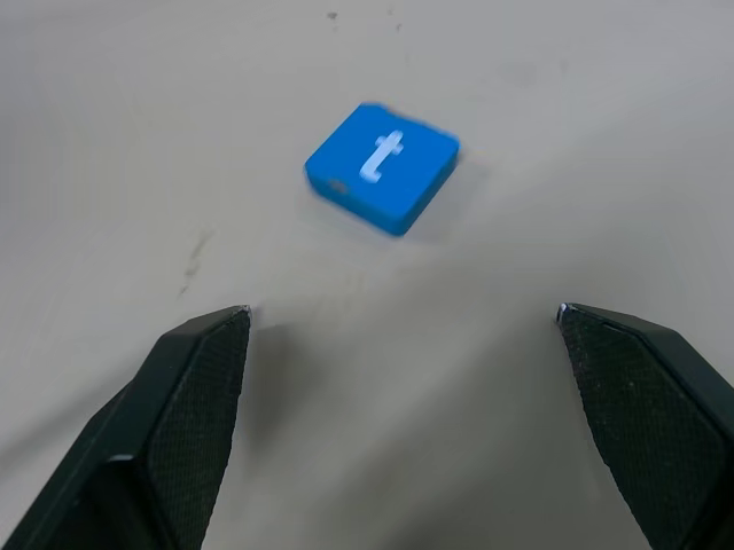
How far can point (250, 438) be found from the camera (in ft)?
0.312

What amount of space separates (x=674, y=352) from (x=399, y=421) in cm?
5.2

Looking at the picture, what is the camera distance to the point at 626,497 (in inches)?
2.97

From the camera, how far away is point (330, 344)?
0.105 metres

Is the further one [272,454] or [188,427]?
[272,454]

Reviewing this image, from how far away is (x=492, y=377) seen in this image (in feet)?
0.323

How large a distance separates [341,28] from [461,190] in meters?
0.080

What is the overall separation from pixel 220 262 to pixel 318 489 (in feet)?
0.196

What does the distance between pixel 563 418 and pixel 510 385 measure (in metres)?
0.012

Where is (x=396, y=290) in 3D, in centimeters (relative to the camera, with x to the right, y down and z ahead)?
(0.9, 0.4, 11.1)

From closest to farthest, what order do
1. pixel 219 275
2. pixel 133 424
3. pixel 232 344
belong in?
pixel 133 424, pixel 232 344, pixel 219 275

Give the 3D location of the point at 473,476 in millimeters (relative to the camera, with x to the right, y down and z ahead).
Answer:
(22, 40, 89)

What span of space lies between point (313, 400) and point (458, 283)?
44 mm

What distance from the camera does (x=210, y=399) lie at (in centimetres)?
7.6

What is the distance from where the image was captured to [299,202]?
12.6 cm

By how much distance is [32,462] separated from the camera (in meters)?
0.096

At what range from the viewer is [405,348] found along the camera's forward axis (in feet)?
0.338

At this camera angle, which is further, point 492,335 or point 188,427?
point 492,335

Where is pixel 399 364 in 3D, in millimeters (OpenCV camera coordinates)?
(9, 20, 101)

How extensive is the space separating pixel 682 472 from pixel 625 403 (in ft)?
0.046

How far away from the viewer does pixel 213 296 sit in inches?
4.38

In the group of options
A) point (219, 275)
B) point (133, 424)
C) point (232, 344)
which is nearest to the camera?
point (133, 424)

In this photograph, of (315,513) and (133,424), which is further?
(315,513)
